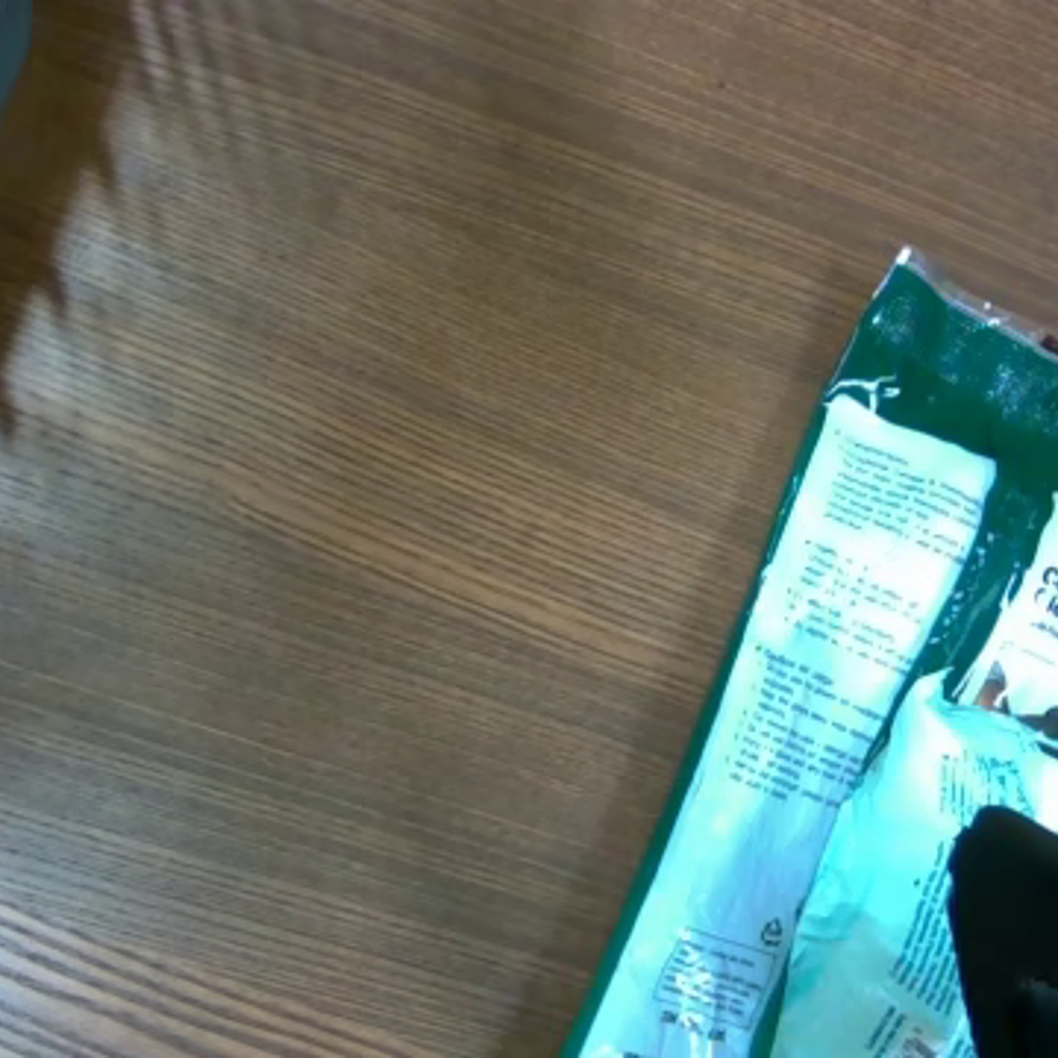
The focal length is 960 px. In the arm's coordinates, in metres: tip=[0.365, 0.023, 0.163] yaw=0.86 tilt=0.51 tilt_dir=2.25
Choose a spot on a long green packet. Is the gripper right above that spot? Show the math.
Long green packet: pixel (988, 456)
Spot straight below the gripper: (390, 676)
Error right in the image ≈ 0.174 m
Error up in the image ≈ 0.064 m
Image right, in the arm's axes = (cos(yaw), sin(yaw)) = (cos(0.86), sin(0.86)) = (0.652, 0.758)
Image up, in the arm's axes = (-sin(yaw), cos(yaw)) = (-0.758, 0.652)
Move = error right · image right + error up · image up = 0.174 · (0.652, 0.758) + 0.064 · (-0.758, 0.652) = (0.065, 0.174) m
Target = tip + move = (0.365, 0.023) + (0.065, 0.174) = (0.430, 0.197) m
Distance to move = √(0.065² + 0.174²) = 0.186 m
Lined up (within 0.02 m)? 0.186 ≥ 0.02, so no
